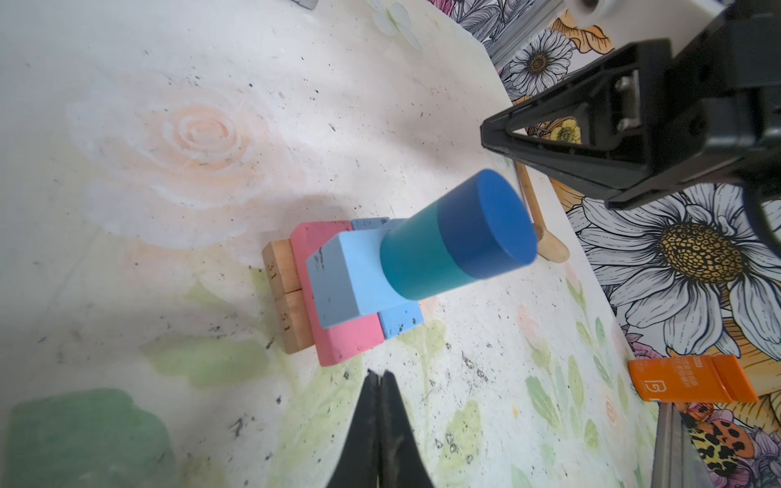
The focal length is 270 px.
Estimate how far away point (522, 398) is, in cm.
22.9
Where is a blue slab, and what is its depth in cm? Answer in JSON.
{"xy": [354, 292], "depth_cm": 9.4}
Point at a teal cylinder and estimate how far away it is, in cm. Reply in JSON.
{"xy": [421, 270], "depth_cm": 9.3}
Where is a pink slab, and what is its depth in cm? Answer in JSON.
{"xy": [340, 343], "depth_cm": 11.6}
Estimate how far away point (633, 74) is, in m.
0.14
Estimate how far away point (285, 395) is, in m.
0.12
